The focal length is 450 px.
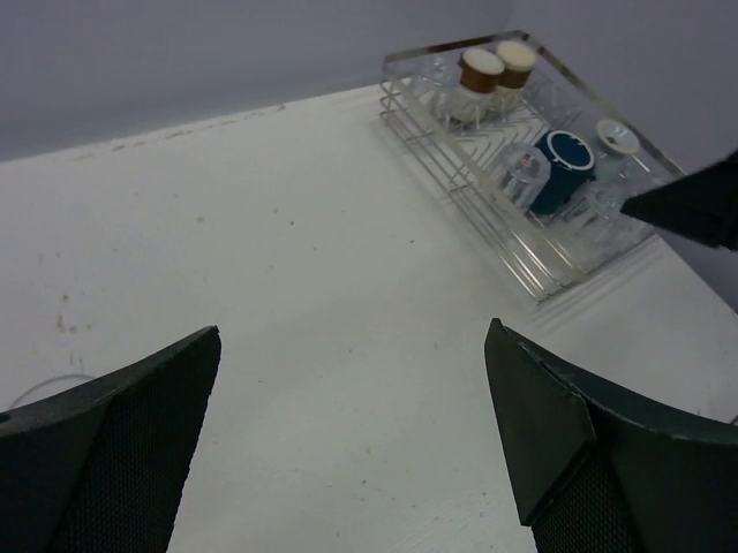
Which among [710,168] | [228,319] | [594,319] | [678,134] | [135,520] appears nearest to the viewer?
[135,520]

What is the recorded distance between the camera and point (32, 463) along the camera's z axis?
70mm

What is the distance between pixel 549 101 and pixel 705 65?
257 millimetres

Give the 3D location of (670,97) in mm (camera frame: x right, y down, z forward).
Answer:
(448, -278, 676)

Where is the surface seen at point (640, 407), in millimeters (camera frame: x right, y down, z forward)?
(52, 25, 87)

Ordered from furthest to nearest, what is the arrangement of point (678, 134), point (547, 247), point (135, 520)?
point (678, 134) → point (547, 247) → point (135, 520)

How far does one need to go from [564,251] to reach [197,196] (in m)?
0.501

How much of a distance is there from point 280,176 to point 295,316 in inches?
8.08

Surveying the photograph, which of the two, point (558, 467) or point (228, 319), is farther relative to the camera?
point (228, 319)

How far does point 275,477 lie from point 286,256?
24.5 cm

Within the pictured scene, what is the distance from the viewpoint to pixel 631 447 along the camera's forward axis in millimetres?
78

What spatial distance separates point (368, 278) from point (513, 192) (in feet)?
0.693

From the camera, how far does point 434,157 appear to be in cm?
68.5

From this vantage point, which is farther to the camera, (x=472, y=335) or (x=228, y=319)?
(x=472, y=335)

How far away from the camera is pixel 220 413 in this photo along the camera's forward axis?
43.1 cm

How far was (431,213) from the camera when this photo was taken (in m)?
0.626

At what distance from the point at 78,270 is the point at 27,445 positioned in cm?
47.8

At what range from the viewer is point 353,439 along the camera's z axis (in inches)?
17.64

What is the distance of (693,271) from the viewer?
728mm

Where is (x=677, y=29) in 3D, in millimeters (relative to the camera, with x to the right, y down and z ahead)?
(433, -361, 639)

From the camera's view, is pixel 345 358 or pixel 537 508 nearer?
pixel 537 508

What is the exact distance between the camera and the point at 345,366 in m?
0.485

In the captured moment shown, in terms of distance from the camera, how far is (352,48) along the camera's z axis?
69.5 cm
